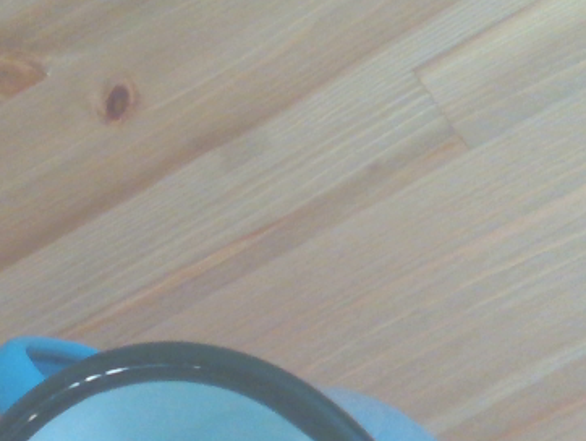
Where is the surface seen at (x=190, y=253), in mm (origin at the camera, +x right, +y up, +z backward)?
(-44, -14, -420)

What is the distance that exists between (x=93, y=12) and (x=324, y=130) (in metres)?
0.14

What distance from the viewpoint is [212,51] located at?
0.45 meters

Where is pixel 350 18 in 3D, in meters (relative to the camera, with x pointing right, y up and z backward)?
(0.026, 0.092, -0.444)

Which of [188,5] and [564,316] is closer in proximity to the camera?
[564,316]

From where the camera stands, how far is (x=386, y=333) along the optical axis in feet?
1.29

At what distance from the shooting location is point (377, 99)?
1.404 ft

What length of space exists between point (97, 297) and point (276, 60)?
0.436 feet

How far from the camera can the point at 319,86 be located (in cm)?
43.5

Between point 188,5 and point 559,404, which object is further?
point 188,5

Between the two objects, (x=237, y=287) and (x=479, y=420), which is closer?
(x=479, y=420)

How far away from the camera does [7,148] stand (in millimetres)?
454

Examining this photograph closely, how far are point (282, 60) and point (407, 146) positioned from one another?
0.07 metres

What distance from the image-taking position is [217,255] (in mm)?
417

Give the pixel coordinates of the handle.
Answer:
(29,359)

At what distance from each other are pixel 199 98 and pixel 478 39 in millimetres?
125

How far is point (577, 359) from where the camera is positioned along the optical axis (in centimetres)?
37.7

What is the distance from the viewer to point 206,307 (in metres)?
0.41
